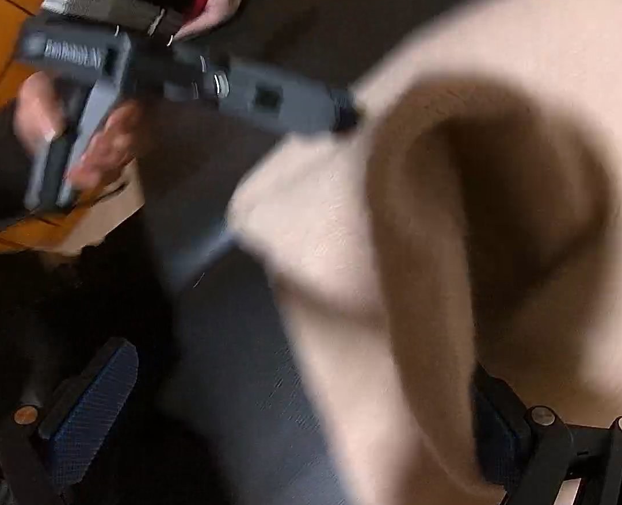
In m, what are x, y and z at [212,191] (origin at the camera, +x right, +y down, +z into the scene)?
(-0.075, -0.046, 0.261)

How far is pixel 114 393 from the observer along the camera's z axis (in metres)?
0.091

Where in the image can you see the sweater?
(600, 153)

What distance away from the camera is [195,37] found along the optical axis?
327mm

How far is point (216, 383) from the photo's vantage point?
0.217m

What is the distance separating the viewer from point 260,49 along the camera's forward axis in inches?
10.63

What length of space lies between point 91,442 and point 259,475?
145 millimetres

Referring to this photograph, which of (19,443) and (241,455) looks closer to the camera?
(19,443)

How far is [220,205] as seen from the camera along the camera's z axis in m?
0.253

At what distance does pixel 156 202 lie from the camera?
294 mm

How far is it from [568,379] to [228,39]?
0.379m

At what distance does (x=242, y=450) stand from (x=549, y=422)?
18.5 cm

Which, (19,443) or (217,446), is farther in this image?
(217,446)

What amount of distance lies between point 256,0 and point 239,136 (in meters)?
0.177

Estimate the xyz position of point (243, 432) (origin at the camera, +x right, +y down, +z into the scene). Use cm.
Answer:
(-4.0, 11.3, 19.8)

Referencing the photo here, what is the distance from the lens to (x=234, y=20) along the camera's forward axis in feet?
1.004

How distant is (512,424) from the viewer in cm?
6.8
